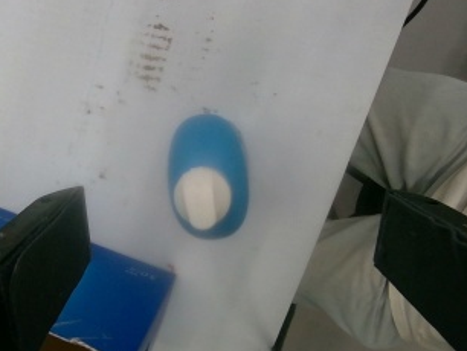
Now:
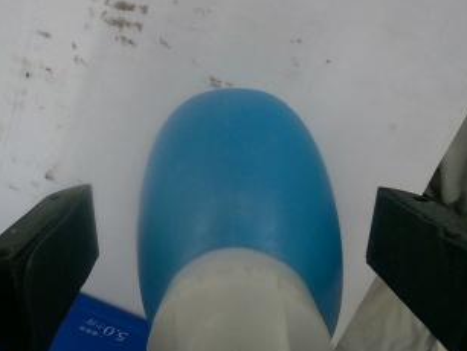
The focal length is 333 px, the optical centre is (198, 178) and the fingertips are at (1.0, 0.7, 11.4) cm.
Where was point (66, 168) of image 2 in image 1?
[113, 170]
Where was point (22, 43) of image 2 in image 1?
[85, 93]
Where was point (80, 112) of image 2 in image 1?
[121, 133]
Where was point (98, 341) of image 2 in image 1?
[138, 278]
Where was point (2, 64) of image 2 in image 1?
[73, 106]
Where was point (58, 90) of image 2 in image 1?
[108, 121]
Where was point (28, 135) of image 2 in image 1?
[88, 150]
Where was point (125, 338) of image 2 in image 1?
[155, 278]
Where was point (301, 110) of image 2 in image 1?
[260, 124]
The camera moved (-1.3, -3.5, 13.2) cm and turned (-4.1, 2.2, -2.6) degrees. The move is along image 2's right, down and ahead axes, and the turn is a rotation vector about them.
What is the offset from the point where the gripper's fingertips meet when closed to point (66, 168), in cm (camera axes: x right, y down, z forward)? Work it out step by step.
Same point in image 1: (113, 170)
Lens distortion: small
With the camera's turn undone = (113, 170) rotated by (4.1, -2.2, 2.6) degrees = (100, 142)
Parallax in x = 100 - 66 = 34 px
Pixels from centre = 100 - 198 = -98 px
Depth = (focal length · move right - pixels from centre · move ahead) / parallax = (333 · (-1.3) - (-98) · 13.2) / 34 = (-432.9 - (-1293.6)) / 34 = 860.7 / 34 = 25.3 cm
Right of the camera = (x - centre x) · depth / focal length = (66 - 198) · 25.3 / 333 = -10.0 cm
Down from the camera = (y - centre y) · depth / focal length = (168 - 178) · 25.3 / 333 = -0.8 cm
From the fingertips = (right, down, depth) - fingertips = (-10.0, -0.8, 25.3) - (1.0, 0.7, 11.4) = (-11.0, -1.5, 13.9) cm
Between the fingers? no
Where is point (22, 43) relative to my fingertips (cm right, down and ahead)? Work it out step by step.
Same point in image 1: (85, 93)
Lens distortion: small
With the camera's turn undone = (85, 93) rotated by (4.1, -2.2, 2.6) degrees = (73, 60)
Parallax in x = 73 - 22 = 51 px
Pixels from centre = 73 - 198 = -125 px
Depth = (focal length · move right - pixels from centre · move ahead) / parallax = (333 · (-1.3) - (-125) · 13.2) / 51 = (-432.9 - (-1650)) / 51 = 1217.1 / 51 = 23.9 cm
Right of the camera ≈ -12.8 cm
Down from the camera ≈ -9.8 cm
From the fingertips = (right, down, depth) - fingertips = (-12.8, -9.8, 23.9) - (1.0, 0.7, 11.4) = (-13.8, -10.5, 12.5) cm
Between the fingers? no
